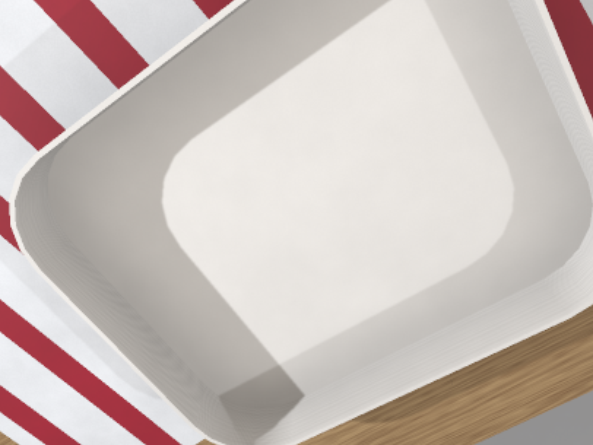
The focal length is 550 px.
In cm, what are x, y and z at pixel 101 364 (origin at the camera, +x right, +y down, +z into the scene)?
(-12.6, 9.1, 34.6)

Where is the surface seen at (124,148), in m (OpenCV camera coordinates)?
(-0.088, -0.038, 0.286)

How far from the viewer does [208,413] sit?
330 mm

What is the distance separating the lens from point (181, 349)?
13.21 inches

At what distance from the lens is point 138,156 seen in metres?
0.288

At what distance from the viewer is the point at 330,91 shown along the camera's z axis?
0.272 metres

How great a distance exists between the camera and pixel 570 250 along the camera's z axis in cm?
30.1

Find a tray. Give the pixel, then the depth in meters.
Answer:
(335,187), 0.291 meters

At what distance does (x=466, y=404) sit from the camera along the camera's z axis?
35.1cm

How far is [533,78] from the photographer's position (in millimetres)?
266

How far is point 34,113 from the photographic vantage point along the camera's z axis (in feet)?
0.930

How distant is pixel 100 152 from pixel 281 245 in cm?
10.7
